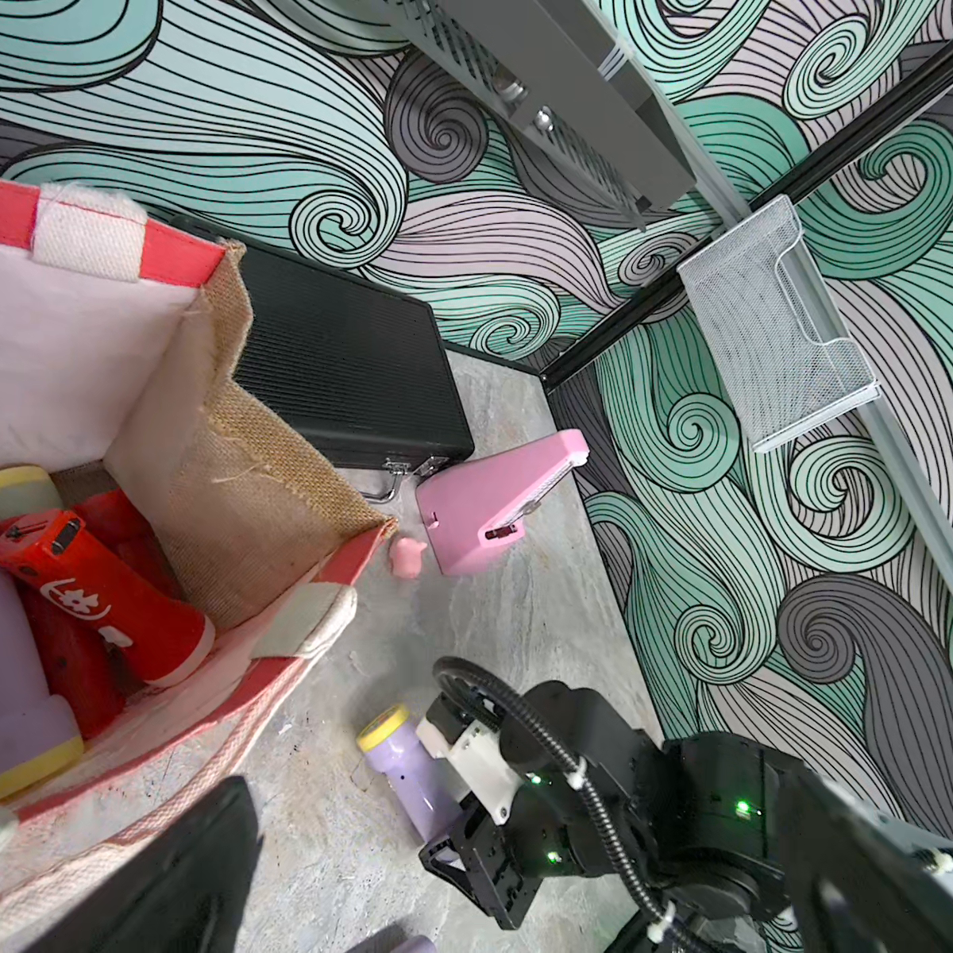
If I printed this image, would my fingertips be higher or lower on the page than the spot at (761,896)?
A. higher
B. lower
A
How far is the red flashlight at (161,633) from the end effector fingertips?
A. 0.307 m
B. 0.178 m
A
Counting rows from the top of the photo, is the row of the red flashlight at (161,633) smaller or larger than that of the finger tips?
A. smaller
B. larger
A
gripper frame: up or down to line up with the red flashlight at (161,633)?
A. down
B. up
A
